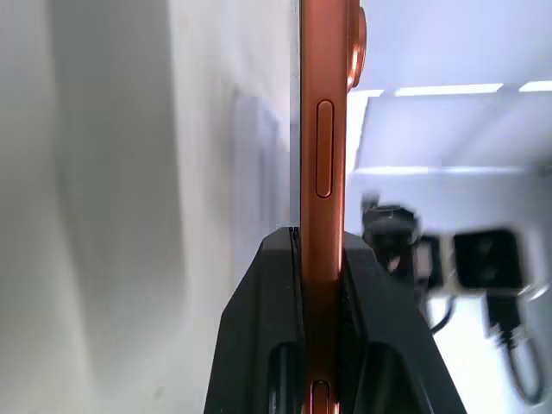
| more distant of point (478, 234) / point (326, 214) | point (478, 234) |
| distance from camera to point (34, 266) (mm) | 101 |
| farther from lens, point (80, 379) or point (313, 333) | point (80, 379) |
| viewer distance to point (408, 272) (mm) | 244 |
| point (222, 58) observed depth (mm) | 250 |
